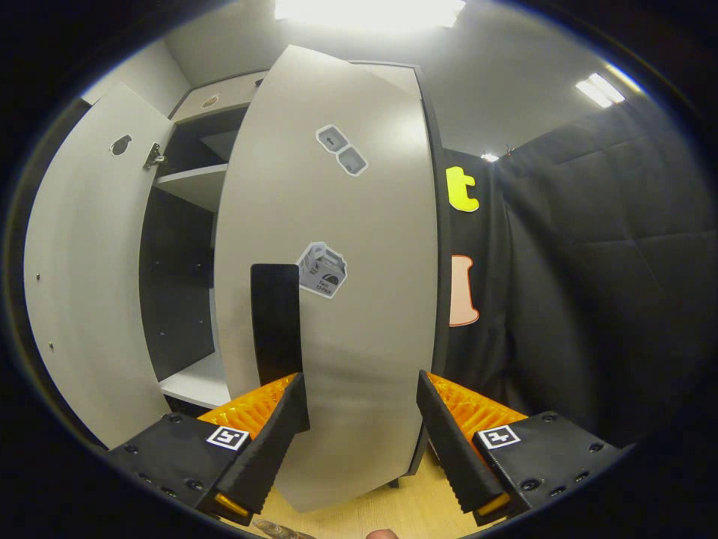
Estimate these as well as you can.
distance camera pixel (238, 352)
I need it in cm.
25.0
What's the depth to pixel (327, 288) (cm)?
26.9
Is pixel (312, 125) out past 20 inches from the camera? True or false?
False.
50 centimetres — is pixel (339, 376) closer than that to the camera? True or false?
True.
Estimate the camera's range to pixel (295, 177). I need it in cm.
26.8
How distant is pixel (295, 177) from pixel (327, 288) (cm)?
16.3
